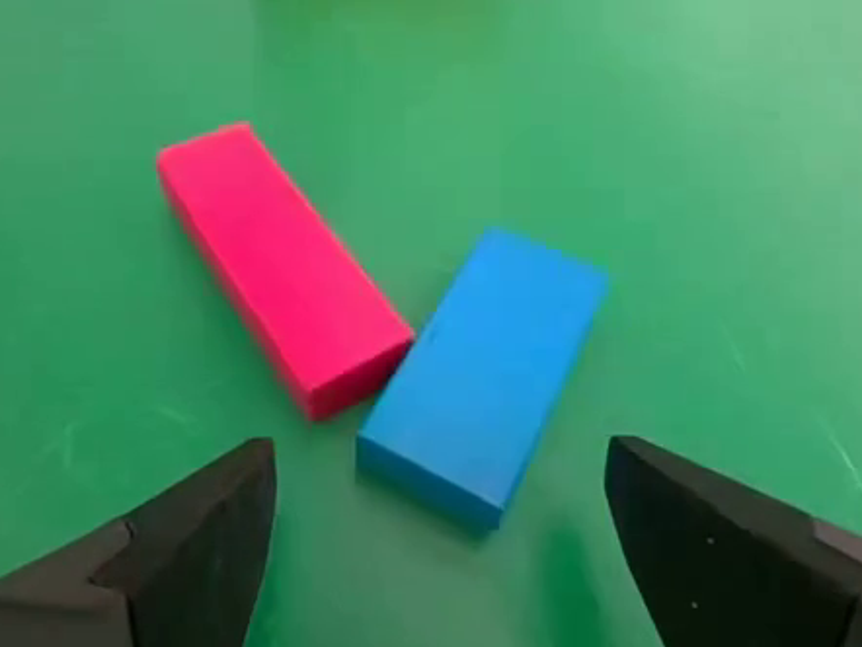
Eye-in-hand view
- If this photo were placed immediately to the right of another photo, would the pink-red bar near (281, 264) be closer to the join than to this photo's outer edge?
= yes
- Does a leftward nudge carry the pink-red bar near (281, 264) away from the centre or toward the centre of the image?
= away from the centre
